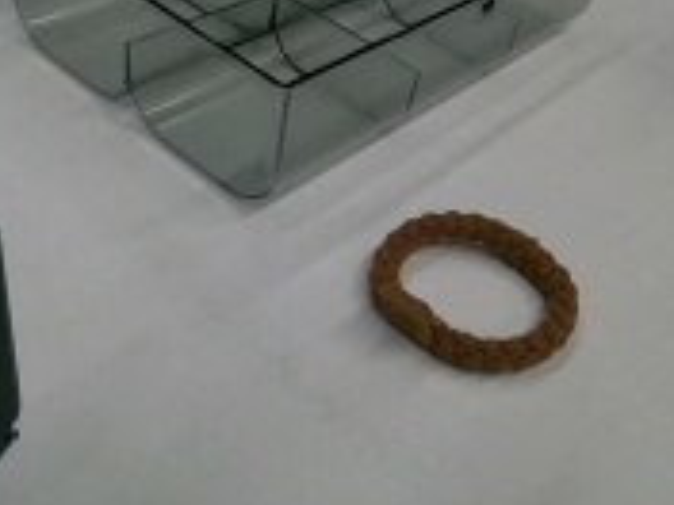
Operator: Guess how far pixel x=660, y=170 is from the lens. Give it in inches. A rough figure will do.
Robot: 11 inches
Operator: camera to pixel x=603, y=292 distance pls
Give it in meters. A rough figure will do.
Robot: 0.23 meters
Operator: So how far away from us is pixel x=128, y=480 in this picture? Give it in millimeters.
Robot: 173 millimeters
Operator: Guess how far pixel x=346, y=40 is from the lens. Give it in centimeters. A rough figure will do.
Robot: 30 centimeters
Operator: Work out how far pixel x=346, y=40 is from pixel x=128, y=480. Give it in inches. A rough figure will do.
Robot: 7 inches
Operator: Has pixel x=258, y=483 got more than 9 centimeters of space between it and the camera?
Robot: yes
